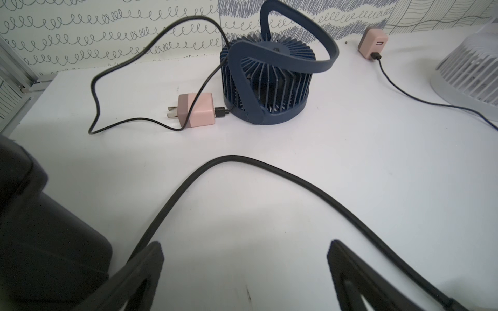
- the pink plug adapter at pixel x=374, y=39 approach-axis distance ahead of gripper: 322 mm
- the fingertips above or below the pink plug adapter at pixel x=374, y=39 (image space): below
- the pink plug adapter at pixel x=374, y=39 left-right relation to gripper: right
